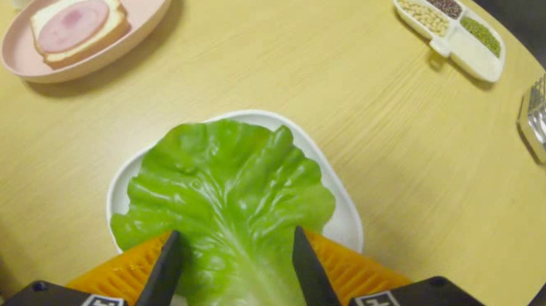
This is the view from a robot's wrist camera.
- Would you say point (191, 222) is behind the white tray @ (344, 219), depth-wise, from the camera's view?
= No
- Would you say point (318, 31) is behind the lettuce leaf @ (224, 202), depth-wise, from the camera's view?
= Yes
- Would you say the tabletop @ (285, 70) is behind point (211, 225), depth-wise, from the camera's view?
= Yes
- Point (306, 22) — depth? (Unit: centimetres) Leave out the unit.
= 23.7
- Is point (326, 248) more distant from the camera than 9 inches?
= No
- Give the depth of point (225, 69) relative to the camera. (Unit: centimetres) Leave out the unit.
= 20.9
